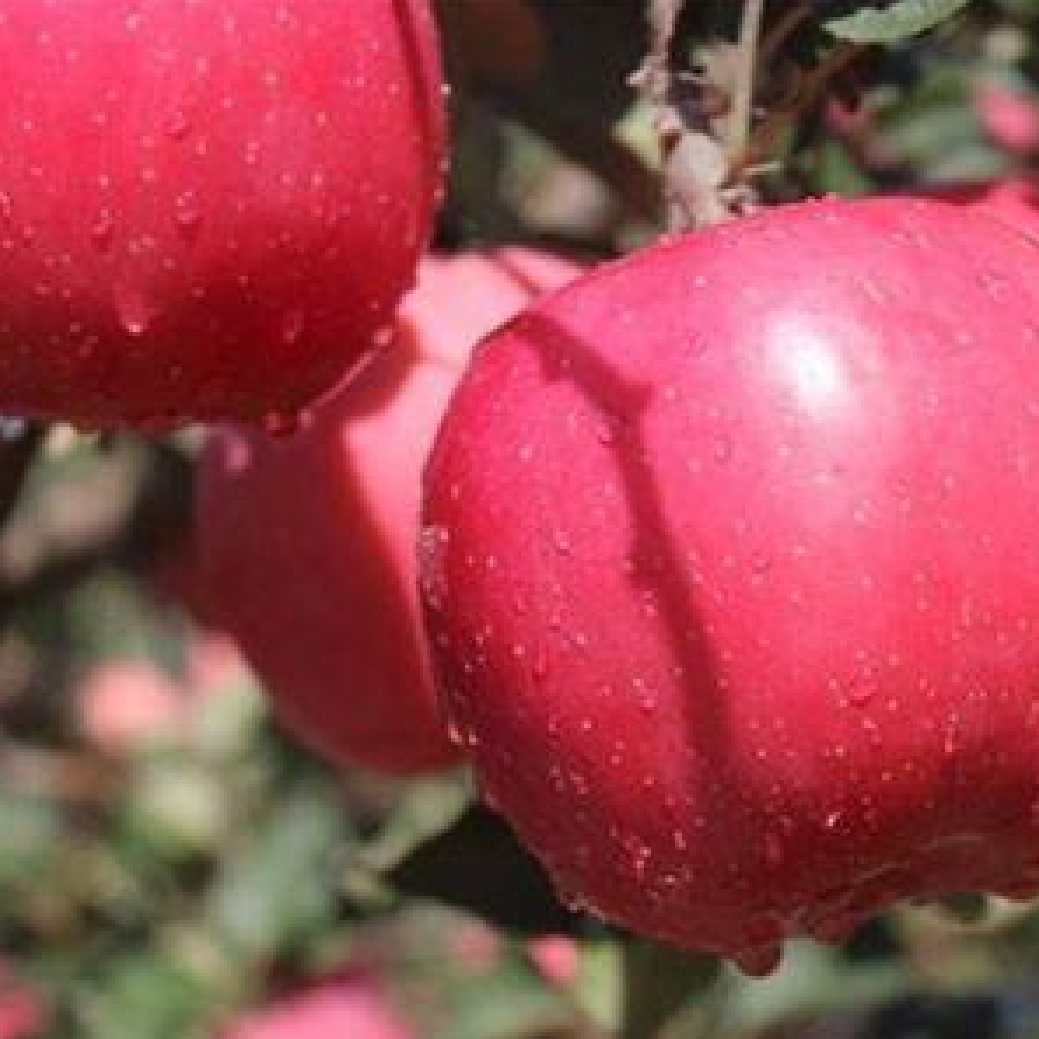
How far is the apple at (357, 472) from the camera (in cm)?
65.0
